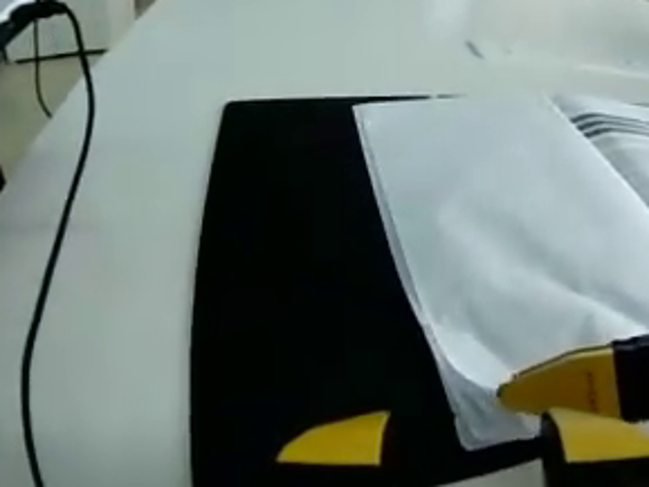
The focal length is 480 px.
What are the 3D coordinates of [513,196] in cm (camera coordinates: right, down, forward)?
(12.4, -3.1, 29.5)

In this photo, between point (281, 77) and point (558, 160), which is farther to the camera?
point (281, 77)

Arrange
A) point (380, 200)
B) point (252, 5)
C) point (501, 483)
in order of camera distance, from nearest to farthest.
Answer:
point (501, 483), point (380, 200), point (252, 5)

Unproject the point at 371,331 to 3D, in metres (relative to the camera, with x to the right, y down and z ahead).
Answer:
(0.022, 0.043, 0.230)

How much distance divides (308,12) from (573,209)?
46.0cm

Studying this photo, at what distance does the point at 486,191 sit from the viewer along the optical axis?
30.1 centimetres

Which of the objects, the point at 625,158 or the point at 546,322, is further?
the point at 625,158

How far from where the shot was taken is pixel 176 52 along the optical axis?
48.7 centimetres

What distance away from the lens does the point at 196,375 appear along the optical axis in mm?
214

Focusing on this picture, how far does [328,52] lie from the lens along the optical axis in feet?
1.57

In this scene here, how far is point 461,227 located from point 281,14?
44.4 centimetres

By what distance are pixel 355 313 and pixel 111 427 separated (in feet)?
0.45

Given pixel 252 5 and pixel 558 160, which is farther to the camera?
pixel 252 5

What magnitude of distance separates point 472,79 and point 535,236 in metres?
0.24

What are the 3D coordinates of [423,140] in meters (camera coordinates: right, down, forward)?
(0.074, -0.078, 0.348)

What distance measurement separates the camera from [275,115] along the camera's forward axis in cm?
37.9

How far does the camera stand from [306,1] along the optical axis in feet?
2.05

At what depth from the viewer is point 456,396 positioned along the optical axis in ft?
0.66

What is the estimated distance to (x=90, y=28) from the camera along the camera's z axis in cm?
217.1

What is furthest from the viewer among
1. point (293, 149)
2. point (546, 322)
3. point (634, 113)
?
point (634, 113)

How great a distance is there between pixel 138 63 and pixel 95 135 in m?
0.15

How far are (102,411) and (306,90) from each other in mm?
316

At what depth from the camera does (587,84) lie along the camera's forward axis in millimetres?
452
